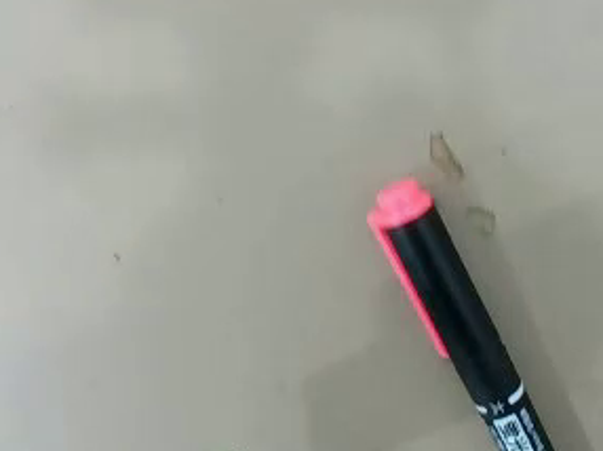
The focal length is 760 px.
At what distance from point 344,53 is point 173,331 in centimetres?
7.0

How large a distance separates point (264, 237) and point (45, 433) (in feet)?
0.261

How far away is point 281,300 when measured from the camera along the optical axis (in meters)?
0.158

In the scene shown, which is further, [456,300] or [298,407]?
[298,407]

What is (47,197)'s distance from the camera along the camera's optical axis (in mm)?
162

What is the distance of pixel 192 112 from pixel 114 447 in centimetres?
8.4

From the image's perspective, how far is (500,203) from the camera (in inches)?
5.70

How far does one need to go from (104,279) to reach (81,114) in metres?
0.036

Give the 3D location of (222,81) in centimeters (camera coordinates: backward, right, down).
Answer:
(-14.8, -1.6, -2.8)

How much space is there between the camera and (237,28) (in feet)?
0.475

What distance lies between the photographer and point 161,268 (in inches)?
6.36

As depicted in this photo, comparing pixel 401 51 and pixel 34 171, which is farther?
pixel 34 171

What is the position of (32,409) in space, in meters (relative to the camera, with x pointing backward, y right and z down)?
(-0.179, -0.068, 0.045)

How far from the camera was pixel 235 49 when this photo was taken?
0.146m

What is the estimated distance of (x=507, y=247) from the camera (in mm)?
147

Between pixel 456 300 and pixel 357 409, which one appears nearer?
pixel 456 300

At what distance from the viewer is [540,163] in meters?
0.141

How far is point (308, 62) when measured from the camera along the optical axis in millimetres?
144

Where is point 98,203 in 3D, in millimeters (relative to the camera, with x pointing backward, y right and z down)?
(-160, -44, -5)

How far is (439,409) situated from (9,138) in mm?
111

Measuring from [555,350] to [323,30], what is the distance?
8.0 cm
